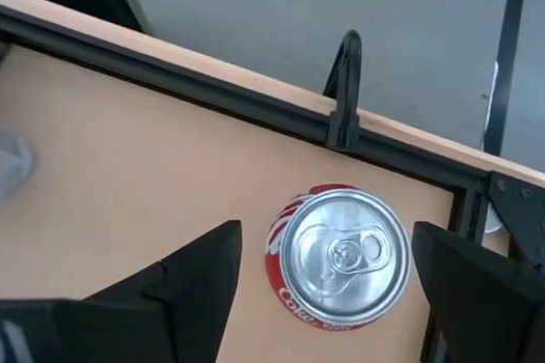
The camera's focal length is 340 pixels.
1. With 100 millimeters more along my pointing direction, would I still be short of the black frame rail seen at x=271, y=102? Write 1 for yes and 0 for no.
1
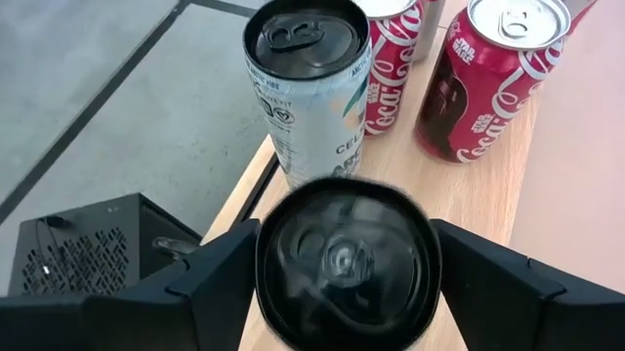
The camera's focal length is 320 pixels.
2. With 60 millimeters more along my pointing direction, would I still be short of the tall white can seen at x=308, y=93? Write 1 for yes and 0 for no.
0
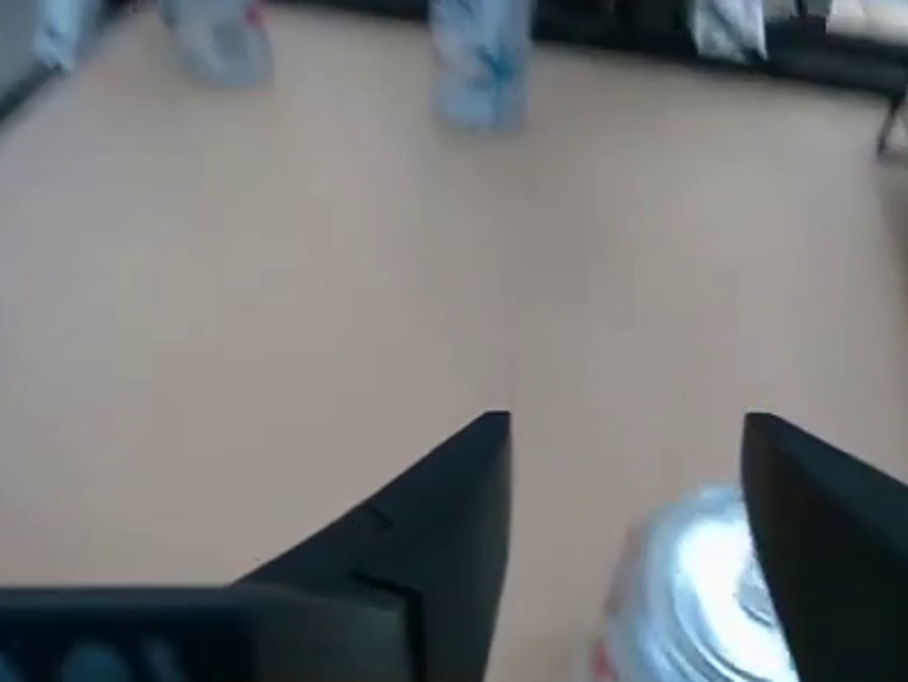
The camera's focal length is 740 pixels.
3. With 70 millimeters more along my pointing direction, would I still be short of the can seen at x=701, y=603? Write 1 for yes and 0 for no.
0
